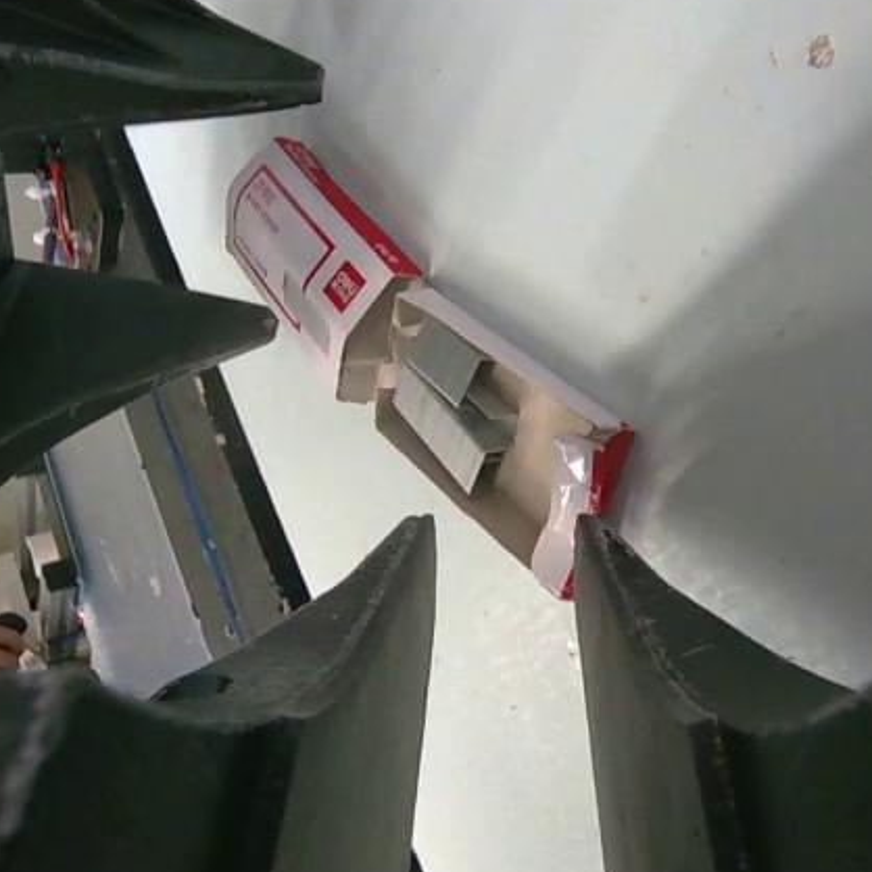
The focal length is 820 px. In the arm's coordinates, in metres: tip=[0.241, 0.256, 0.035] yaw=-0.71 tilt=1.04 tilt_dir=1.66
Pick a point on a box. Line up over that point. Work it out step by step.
Box: pixel (307, 247)
Going straight down, the gripper lands at: (593, 507)
Offset right in the picture ≈ -0.092 m
Offset up in the picture ≈ 0.052 m
Picture right, in the arm's axes = (cos(yaw), sin(yaw)) = (cos(-0.71), sin(-0.71)) = (0.758, -0.652)
Picture up, in the arm's axes = (-sin(yaw), cos(yaw)) = (0.652, 0.758)
Move = offset right × picture right + offset up × picture up = -0.092 × (0.758, -0.652) + 0.052 × (0.652, 0.758) = (-0.036, 0.099) m
New position = tip + move = (0.241, 0.256) + (-0.036, 0.099) = (0.205, 0.355) m
Length of the move = √((-0.036)² + 0.099²) = 0.105 m
Lined up already (within 0.02 m)? 0.105 ≥ 0.02, so no
